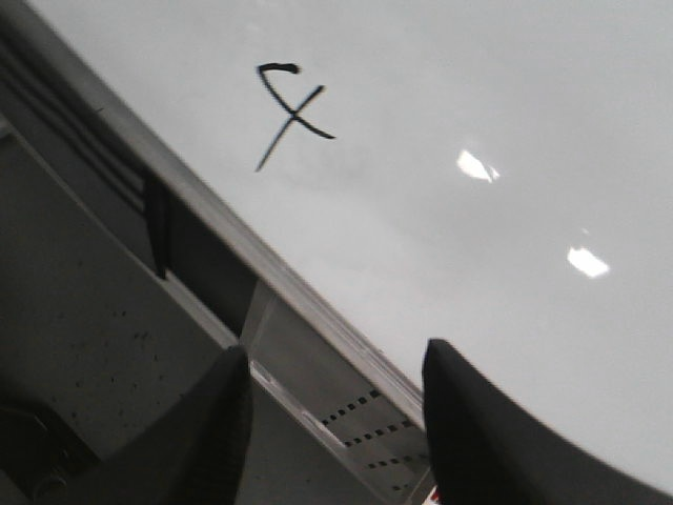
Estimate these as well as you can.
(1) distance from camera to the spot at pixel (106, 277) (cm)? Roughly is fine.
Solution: 115 cm
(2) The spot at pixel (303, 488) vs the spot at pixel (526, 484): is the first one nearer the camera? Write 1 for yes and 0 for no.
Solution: 0
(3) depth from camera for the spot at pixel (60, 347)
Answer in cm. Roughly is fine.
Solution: 107 cm
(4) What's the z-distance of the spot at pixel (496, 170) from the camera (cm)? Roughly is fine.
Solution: 27 cm
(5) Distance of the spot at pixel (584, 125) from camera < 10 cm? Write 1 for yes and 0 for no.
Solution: 0
